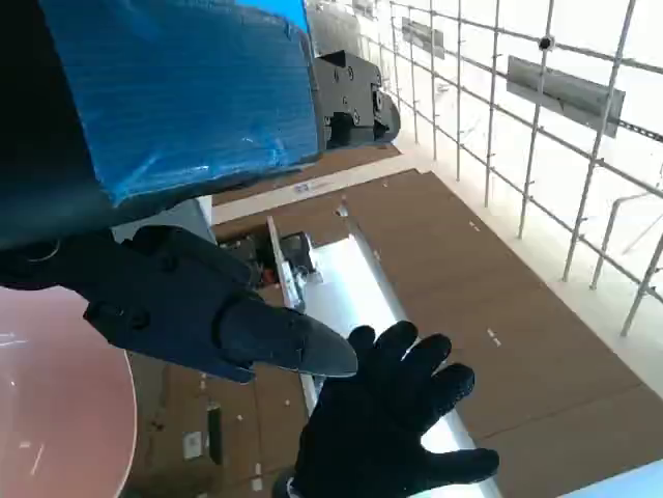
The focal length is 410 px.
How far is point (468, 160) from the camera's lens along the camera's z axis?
398.0 centimetres

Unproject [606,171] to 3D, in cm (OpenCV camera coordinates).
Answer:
(182.9, -52.8, 266.2)

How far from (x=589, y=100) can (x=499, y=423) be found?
2.11m

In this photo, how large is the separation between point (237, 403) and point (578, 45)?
3096mm

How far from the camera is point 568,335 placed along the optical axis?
2313 mm

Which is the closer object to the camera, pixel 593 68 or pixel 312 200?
pixel 593 68

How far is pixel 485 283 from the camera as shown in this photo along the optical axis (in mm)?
2724

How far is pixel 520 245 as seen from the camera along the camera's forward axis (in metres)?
3.11

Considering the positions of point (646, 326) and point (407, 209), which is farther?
point (407, 209)

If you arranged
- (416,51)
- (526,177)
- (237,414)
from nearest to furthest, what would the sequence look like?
(237,414) → (526,177) → (416,51)

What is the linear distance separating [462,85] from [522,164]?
1.02m

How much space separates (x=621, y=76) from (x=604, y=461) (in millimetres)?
2125

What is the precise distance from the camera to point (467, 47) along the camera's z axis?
3640mm

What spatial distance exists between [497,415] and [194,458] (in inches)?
59.73

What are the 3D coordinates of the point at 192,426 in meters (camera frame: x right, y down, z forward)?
(-0.727, 0.923, 2.127)

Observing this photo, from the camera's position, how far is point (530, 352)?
7.402ft

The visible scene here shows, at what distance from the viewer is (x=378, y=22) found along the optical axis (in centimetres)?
492.9

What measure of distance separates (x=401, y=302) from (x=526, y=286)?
2.711 ft

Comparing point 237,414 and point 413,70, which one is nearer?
point 237,414

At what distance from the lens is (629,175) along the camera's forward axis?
2.49 m

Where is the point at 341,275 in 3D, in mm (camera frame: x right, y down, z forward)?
(86, 183, 3141)

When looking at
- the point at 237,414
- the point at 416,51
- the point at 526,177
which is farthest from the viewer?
the point at 416,51

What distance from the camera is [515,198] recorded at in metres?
3.47
